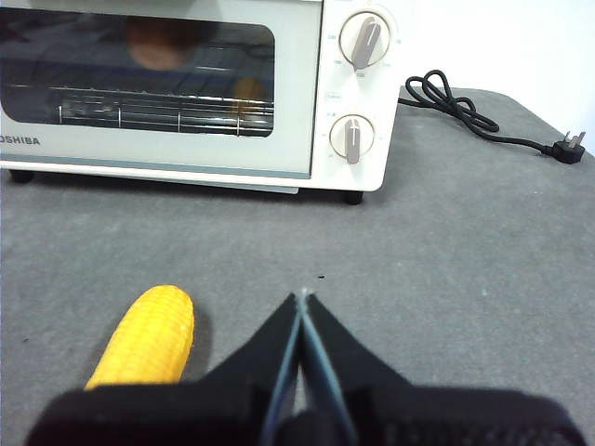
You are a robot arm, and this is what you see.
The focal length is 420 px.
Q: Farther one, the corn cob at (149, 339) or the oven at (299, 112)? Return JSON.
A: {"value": "oven"}
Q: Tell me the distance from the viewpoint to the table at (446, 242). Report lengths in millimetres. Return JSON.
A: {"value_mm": 367}
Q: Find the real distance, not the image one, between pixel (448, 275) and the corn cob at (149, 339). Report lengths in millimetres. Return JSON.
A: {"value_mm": 227}
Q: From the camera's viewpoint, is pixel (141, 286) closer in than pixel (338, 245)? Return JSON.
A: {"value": true}
